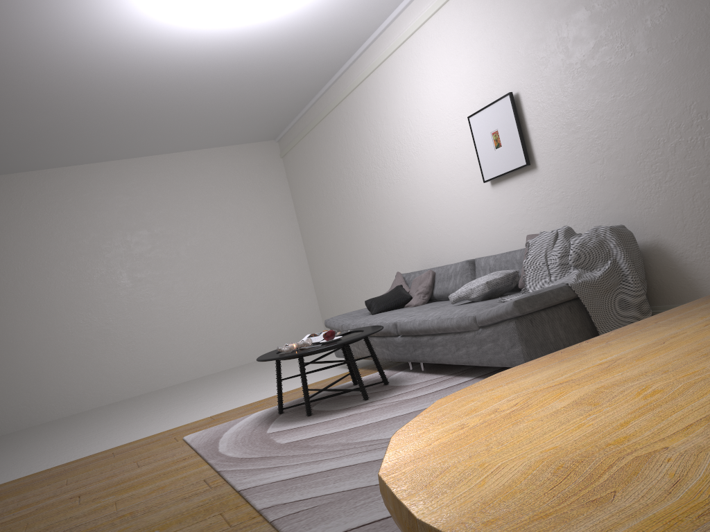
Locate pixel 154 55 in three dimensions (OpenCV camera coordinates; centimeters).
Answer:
(-202, -190, 552)

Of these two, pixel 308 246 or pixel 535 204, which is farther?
pixel 308 246

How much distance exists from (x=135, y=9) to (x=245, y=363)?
17.9 ft

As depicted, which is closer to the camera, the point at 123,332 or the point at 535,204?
the point at 535,204

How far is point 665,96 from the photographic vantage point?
3610 millimetres

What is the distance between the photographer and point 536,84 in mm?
4497

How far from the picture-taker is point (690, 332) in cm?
43

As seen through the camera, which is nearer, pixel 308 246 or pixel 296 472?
pixel 296 472

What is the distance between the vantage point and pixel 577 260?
3.80 metres

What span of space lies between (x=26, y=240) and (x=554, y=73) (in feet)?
22.6

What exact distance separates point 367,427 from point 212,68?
14.1 ft

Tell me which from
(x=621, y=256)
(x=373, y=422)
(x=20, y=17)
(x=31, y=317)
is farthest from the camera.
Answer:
(x=31, y=317)

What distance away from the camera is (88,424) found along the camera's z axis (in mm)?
6613

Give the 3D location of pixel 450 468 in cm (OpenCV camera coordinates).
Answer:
(3, 9, 28)

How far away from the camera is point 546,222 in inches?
186

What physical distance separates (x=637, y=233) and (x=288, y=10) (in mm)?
3414

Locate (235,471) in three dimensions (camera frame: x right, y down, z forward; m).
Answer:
(-0.74, 1.06, 3.17)

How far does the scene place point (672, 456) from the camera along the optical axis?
23cm

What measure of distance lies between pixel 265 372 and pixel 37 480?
10.7 feet

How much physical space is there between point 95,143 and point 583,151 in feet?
19.6

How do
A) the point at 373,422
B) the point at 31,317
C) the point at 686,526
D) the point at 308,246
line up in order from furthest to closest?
the point at 308,246, the point at 31,317, the point at 373,422, the point at 686,526

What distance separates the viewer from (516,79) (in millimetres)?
4666

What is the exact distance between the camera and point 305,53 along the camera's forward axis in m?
6.35
